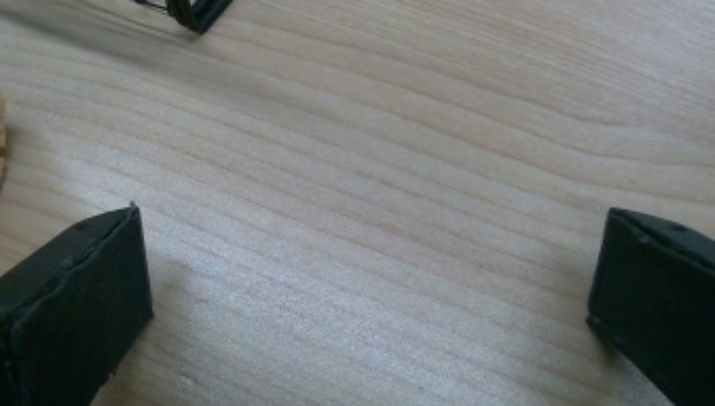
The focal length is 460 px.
**please estimate depth for point (587, 180)**
Estimated at 11.4 centimeters.

**Point (587, 180) and point (428, 316): distance?**
Around 5.2 centimeters, point to point.

**Judging from the image, how far is point (254, 62) from point (3, 288)?**
Around 8.7 centimeters, point to point.

**Depth reading at point (254, 62)?**
Its depth is about 12.5 centimeters.

**Report the depth value at point (3, 288).**
I'd estimate 5.5 centimeters.

**Distance of point (506, 278) from camera < 7 centimeters?**
no

